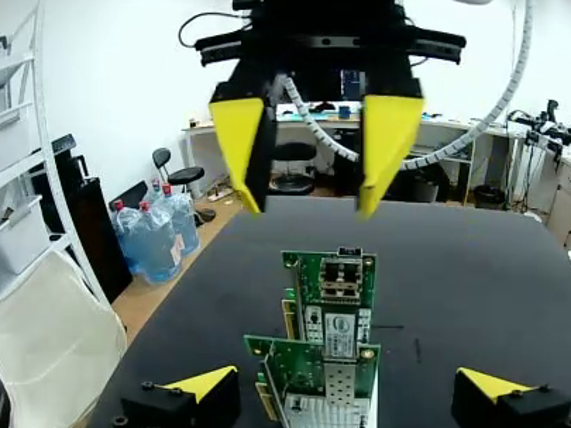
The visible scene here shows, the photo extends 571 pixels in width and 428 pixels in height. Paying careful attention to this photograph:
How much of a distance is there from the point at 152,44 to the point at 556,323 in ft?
9.689

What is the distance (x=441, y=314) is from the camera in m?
0.311

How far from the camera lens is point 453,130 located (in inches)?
93.23

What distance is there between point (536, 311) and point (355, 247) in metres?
0.302

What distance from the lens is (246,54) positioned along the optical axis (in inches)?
6.16

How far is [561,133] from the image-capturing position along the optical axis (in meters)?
1.267

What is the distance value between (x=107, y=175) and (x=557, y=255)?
2.471 metres

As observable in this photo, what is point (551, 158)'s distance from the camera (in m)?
1.463

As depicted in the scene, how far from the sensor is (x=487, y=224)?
0.501 m

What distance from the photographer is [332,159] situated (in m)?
2.870

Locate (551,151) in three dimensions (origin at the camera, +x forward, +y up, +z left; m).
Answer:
(1.394, 0.540, -1.757)

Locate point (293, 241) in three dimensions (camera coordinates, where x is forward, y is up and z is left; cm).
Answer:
(50.8, -4.7, -1.4)

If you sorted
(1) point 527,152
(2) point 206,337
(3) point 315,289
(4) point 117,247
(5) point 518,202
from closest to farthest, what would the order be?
1. (3) point 315,289
2. (2) point 206,337
3. (4) point 117,247
4. (1) point 527,152
5. (5) point 518,202

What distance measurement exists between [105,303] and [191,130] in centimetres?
176.9

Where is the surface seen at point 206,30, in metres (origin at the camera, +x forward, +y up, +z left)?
(2.712, 2.013, 0.947)

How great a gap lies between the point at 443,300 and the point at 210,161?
313.0 cm

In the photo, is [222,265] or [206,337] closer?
[206,337]

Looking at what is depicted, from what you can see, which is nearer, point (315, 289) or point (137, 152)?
point (315, 289)

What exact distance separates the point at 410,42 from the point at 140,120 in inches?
99.95

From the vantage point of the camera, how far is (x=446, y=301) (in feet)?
1.082

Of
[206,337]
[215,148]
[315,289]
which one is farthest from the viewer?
[215,148]

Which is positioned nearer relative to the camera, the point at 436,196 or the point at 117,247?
the point at 117,247

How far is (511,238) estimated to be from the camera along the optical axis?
0.444 m
